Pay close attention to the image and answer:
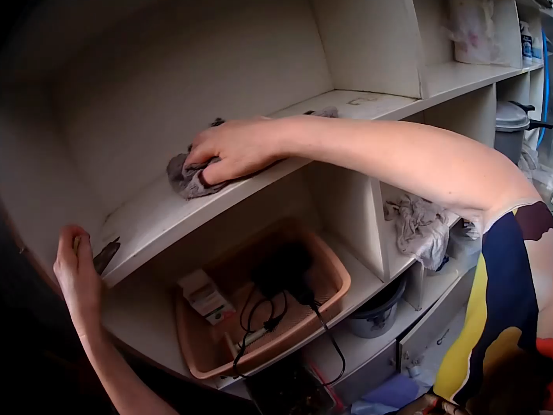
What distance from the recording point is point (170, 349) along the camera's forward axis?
0.40m

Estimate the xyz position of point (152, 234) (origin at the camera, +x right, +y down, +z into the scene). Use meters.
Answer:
(-0.150, 0.030, 0.259)

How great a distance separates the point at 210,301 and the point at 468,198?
53.9cm

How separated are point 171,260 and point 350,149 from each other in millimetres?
472

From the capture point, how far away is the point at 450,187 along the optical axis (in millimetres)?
167

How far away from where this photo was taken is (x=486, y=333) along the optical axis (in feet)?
0.40

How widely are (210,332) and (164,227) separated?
1.325 ft

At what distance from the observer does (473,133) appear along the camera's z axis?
0.47 meters

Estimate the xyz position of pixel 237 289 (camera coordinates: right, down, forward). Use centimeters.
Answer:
(-11.1, 21.3, 61.0)

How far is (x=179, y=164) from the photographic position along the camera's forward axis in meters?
0.30

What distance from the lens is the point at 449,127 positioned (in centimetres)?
50.8

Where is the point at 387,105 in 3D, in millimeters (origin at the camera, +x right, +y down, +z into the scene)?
(164, -162, 320)

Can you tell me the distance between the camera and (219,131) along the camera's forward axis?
0.26 meters

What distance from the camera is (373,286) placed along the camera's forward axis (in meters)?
0.49

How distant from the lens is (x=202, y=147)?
26.7cm
